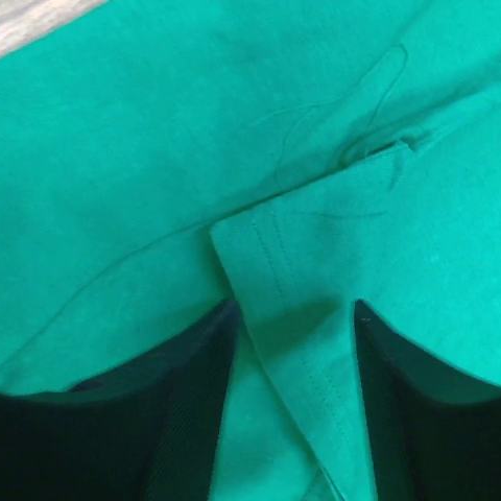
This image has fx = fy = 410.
Along the direction of approach, how far does the green cloth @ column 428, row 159 lie ahead of the tips? A rough figure will do. Use a full sentence.
The remaining forward travel before the fingers are even with the green cloth is 0.06 metres.
left or right of the gripper, the green cloth? Use a full sentence.
With respect to the fingers, the green cloth is located on the right.
